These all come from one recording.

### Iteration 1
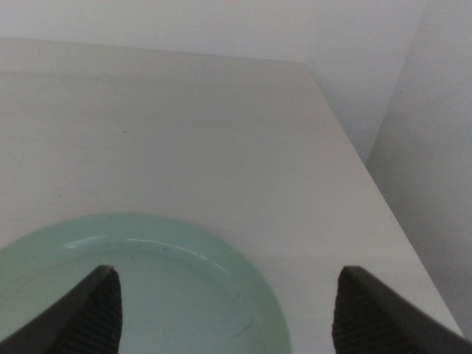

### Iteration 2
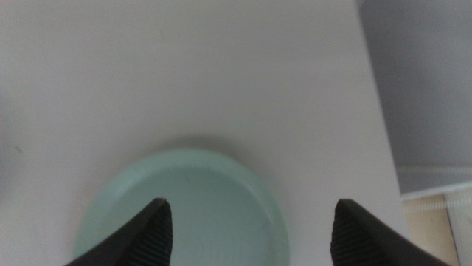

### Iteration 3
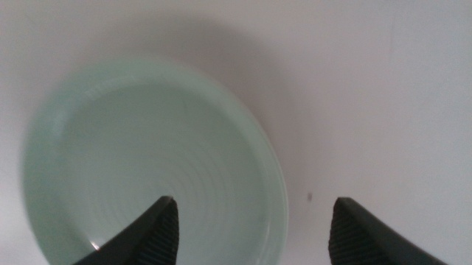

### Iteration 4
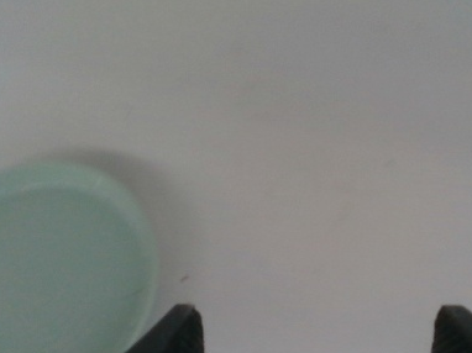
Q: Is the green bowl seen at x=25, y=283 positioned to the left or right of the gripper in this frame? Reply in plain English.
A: Left, no doubt.
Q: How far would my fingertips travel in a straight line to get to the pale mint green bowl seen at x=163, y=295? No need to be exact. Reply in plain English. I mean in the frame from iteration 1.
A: 159 millimeters in a straight line.
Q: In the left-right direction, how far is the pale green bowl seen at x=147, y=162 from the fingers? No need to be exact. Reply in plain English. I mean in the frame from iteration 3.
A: That's 70 millimeters left.
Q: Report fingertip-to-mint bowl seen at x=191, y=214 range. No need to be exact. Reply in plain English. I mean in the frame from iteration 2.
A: That's about 199 millimeters.
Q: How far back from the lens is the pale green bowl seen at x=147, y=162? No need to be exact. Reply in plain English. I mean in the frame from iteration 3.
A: Depth: 237 millimeters.
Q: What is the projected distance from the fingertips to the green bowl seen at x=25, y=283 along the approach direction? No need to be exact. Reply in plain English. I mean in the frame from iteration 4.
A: Looks like 279 millimeters.
